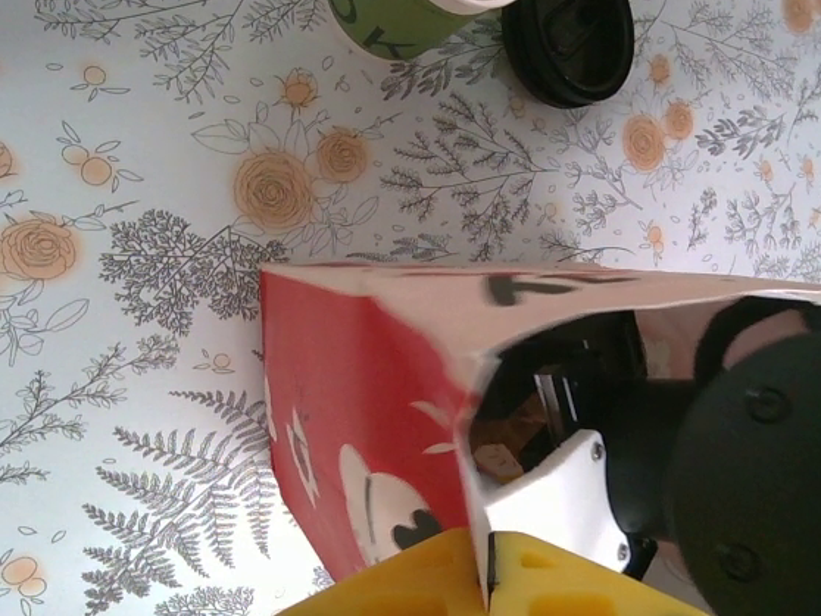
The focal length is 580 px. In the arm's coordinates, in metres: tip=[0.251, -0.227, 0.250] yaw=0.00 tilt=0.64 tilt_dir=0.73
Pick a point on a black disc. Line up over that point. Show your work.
Black disc: at (802, 496)
Where the gripper would land: (271, 405)
Offset right in the image ≈ 0.044 m
Offset up in the image ≈ 0.010 m (measured parallel to the ground, though from here the point appears below the landing spot)
Image right, in the arm's axes = (cos(yaw), sin(yaw)) = (cos(0.00), sin(0.00)) = (1.000, 0.000)
Image up, in the arm's axes = (-sin(yaw), cos(yaw)) = (0.000, 1.000)
Move = offset right · image right + offset up · image up = 0.044 · (1.000, 0.000) + 0.010 · (0.000, 1.000) = (0.044, 0.010) m
New position = tip + move = (0.251, -0.227) + (0.044, 0.010) = (0.295, -0.217) m
Distance to move = √(0.044² + 0.010²) = 0.045 m
Already lined up (within 0.02 m)? 0.045 ≥ 0.02, so no
